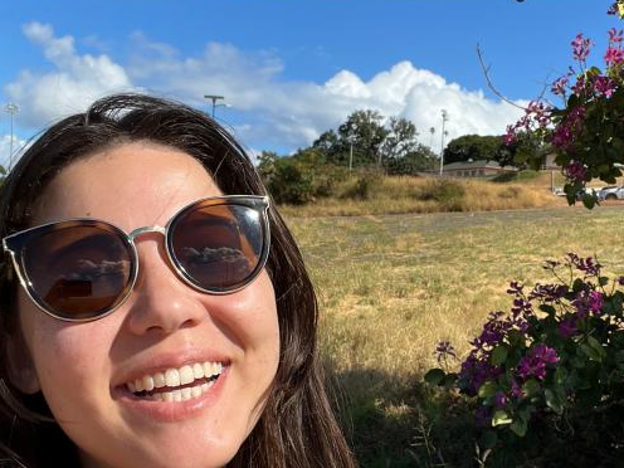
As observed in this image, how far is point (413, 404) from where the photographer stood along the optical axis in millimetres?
5310

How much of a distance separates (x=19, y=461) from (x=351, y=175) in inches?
1410

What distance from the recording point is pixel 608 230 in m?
18.0

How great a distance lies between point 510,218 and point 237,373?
83.0 feet

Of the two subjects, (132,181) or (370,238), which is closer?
(132,181)

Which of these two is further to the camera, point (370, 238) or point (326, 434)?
point (370, 238)

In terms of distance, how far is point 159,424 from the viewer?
103 cm

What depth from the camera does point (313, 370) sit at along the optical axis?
144 centimetres

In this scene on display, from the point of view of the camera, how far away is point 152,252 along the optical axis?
1.10m

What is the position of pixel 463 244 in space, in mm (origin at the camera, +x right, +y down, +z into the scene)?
(3377, 236, 17116)

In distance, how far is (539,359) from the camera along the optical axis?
3.46 metres

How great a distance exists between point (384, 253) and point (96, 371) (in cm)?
1538

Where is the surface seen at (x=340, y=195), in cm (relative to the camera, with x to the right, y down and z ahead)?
(134, -175, 3563)

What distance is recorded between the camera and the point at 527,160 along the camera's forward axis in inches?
156

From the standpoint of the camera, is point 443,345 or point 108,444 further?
point 443,345

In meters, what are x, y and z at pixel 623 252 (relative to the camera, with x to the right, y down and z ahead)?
(5.48, 0.32, 13.31)

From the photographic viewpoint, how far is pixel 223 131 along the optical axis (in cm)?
133

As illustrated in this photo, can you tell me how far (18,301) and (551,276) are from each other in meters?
9.97

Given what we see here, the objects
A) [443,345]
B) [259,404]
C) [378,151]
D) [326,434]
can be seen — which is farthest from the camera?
[378,151]

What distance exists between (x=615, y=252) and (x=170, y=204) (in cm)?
1353

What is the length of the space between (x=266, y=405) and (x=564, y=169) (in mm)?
3037

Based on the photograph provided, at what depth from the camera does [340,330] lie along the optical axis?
8.04 meters

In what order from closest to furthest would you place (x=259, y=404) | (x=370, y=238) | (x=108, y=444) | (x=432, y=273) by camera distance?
(x=108, y=444)
(x=259, y=404)
(x=432, y=273)
(x=370, y=238)
